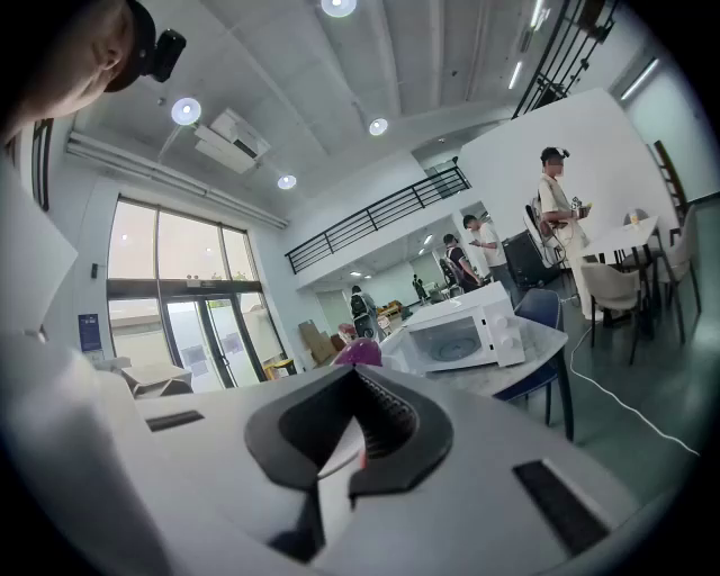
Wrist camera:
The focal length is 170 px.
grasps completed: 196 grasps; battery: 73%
<question>The surface at x=416, y=290 vs the microwave @ x=461, y=336, which is nearer the lens?</question>
<answer>microwave @ x=461, y=336</answer>
<question>From the camera, how far is the surface at x=318, y=361? I need it in m. Number only.</question>
<answer>4.5</answer>
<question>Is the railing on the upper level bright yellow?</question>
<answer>No, it's black.</answer>
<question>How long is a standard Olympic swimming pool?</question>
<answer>50 metres</answer>
<question>Work out how far the surface at x=403, y=234 is from the camera's viewpoint. I need it in m. Number only.</question>
<answer>4.4</answer>
<question>Measure the microwave @ x=461, y=336 to the surface at x=415, y=290, straight line. I need it in m. Number only.</question>
<answer>5.2</answer>
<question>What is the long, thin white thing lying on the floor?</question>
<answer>A cable</answer>
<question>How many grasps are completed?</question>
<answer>196 grasps</answer>
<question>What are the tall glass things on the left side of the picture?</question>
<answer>Windows and glass doors</answer>
